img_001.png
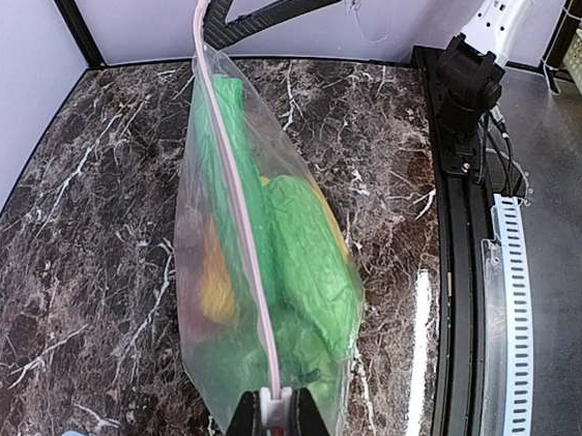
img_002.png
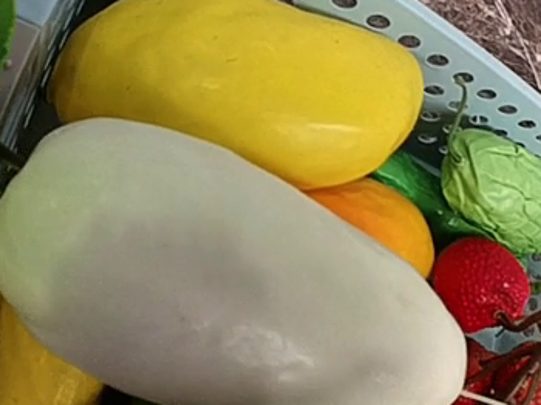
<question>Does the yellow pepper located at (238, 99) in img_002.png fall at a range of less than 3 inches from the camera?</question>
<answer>No</answer>
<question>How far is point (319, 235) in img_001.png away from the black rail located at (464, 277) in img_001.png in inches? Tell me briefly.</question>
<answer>~11.0 inches</answer>
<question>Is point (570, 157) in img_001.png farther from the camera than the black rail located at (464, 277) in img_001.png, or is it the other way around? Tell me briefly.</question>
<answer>Probably point (570, 157) in img_001.png.</answer>
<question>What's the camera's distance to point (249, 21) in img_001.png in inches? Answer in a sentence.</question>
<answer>It's 6.8 inches away.</answer>
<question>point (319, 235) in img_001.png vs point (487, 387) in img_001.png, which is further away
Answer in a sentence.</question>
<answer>Point (487, 387) in img_001.png sits farther back.</answer>
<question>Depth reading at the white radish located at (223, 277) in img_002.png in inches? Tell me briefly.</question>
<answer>Somewhere near 3.5 inches.</answer>
